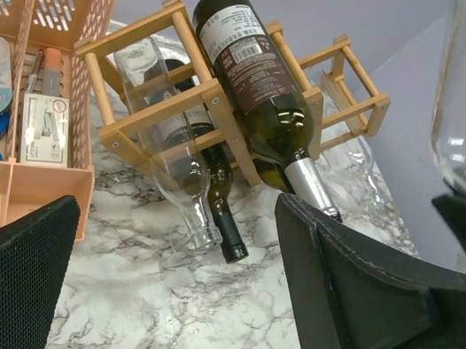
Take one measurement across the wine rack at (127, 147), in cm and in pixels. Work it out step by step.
True span ≈ 12.2 cm
Edges: (102, 141), (221, 87)
Span in the image = √((221 - 102)² + (141 - 87)²) = 131 px
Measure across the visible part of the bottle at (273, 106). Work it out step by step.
True span ≈ 7.0 cm
Edges: (237, 124), (300, 93)
Span in the image = √((300 - 237)² + (124 - 93)²) = 70 px
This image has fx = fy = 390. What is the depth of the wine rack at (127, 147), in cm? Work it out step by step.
Depth = focal length · true span / span in the image = 390 · 12.2 / 131 = 36.3 cm
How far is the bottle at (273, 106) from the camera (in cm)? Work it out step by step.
Depth = focal length · true span / span in the image = 390 · 7.0 / 70 = 39.0 cm
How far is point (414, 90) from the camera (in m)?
0.89
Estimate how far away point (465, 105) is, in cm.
21.7
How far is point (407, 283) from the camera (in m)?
0.06
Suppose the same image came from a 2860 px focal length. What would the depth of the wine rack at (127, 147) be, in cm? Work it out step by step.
Depth = focal length · true span / span in the image = 2860 · 12.2 / 131 = 266.4 cm
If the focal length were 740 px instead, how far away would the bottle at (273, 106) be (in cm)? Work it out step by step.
Depth = focal length · true span / span in the image = 740 · 7.0 / 70 = 74.0 cm
